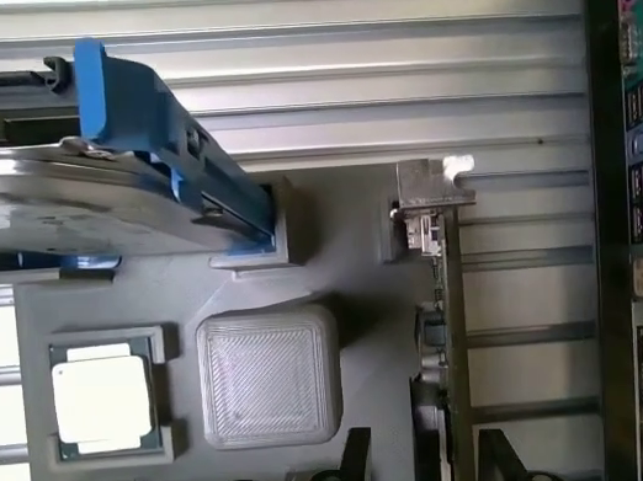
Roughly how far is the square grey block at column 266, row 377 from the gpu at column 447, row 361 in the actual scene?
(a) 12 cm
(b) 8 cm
(b) 8 cm
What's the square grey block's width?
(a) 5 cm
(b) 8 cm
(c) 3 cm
(c) 3 cm
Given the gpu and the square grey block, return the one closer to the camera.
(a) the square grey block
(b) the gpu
(a) the square grey block
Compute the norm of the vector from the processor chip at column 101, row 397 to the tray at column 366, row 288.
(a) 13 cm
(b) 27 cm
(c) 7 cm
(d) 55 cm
(a) 13 cm
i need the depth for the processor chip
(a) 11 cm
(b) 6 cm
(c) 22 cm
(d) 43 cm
(c) 22 cm
